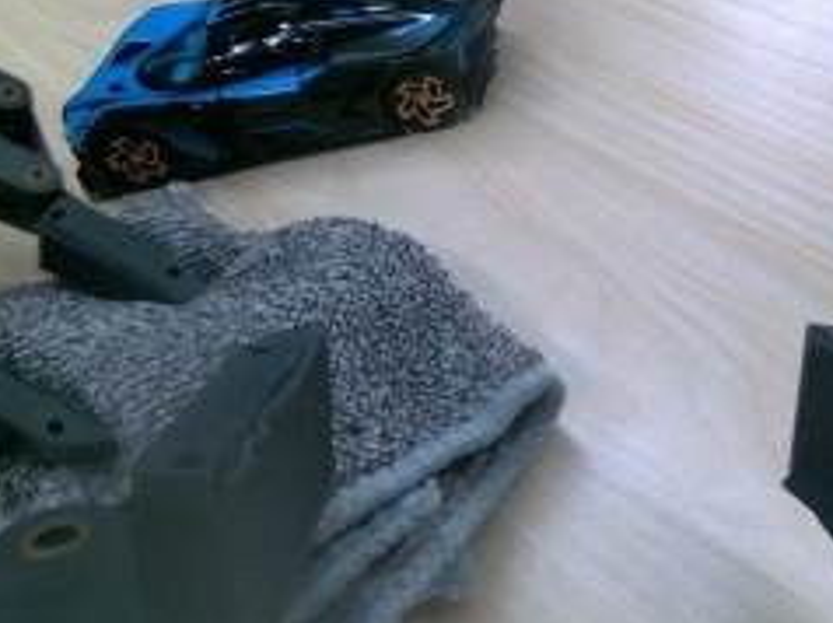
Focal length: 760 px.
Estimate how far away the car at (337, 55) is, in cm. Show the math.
Actual size ≈ 13.4 cm
Endpoints: (72, 144), (501, 1)
Size in the image = √((501 − 72)² + (144 − 1)²) = 452 px
Distance from the camera = focal length × actual size / size in the image = 760 × 13.4 / 452 = 22.5 cm
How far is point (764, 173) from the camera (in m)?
0.192
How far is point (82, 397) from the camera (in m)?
0.145
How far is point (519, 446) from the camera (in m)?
0.143
